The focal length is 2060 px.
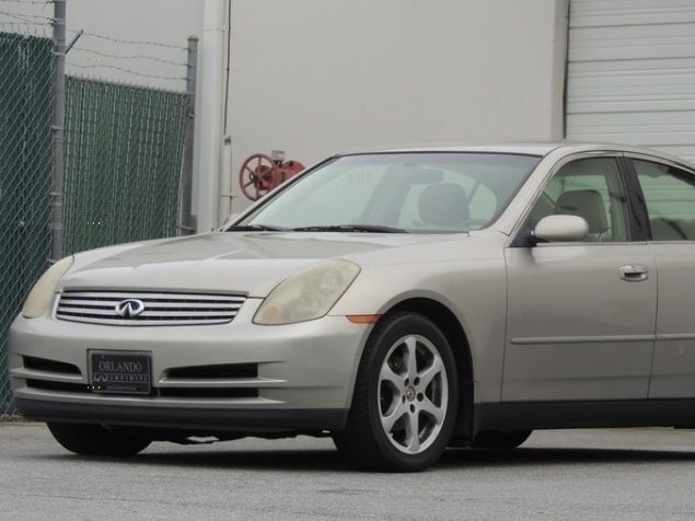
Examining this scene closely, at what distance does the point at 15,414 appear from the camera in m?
13.9

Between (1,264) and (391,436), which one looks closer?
(391,436)

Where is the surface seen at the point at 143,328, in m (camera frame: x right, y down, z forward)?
(-0.85, 0.29, 8.68)

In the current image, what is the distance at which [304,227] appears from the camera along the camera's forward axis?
985cm

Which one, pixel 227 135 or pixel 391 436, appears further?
pixel 227 135

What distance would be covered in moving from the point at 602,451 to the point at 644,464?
4.29ft

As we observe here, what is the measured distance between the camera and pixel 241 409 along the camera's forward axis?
27.9 ft

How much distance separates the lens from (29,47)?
13980 millimetres

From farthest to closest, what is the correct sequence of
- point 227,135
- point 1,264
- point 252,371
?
point 227,135
point 1,264
point 252,371

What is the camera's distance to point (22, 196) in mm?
14025

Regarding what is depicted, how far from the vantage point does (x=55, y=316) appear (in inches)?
357

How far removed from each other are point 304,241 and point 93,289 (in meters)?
0.99

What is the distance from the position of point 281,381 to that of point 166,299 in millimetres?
644

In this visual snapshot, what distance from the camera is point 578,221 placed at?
9344 mm

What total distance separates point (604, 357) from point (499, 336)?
2.46ft

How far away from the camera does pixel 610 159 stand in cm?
1025

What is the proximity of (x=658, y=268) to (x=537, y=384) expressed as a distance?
1.00 meters

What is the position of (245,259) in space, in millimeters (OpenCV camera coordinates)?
(-434, -2, 8802)

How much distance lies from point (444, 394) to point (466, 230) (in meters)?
0.88

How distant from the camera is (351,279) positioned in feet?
28.1

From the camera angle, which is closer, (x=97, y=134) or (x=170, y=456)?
(x=170, y=456)

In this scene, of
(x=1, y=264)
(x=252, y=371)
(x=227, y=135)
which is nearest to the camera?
(x=252, y=371)

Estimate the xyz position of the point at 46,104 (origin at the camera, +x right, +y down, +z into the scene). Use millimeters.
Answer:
(-2045, -1060, 14052)
